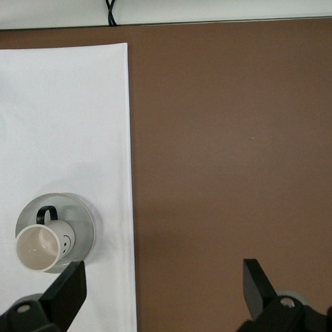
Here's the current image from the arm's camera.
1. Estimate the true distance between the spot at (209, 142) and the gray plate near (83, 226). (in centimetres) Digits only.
34.9
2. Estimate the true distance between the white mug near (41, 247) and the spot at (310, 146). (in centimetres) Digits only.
66.5
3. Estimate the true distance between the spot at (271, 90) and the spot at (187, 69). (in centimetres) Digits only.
20.1
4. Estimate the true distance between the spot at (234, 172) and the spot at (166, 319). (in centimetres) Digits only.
37.5
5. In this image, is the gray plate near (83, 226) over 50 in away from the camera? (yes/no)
No
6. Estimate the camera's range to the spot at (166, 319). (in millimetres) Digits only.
612
